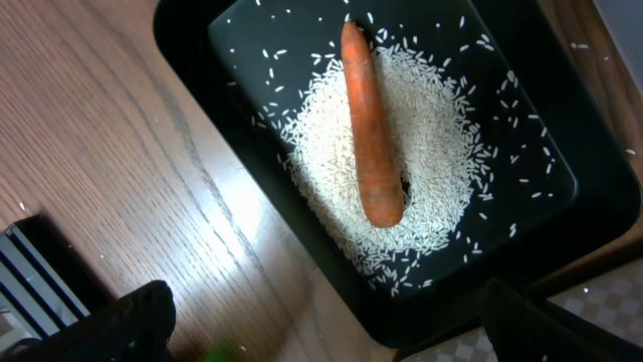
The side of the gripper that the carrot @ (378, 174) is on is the right.
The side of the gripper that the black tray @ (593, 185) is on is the right.
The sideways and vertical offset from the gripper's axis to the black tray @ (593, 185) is 180 mm right and 25 mm down.
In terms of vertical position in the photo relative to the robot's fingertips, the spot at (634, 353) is further down.
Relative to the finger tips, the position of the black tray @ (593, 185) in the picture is higher.
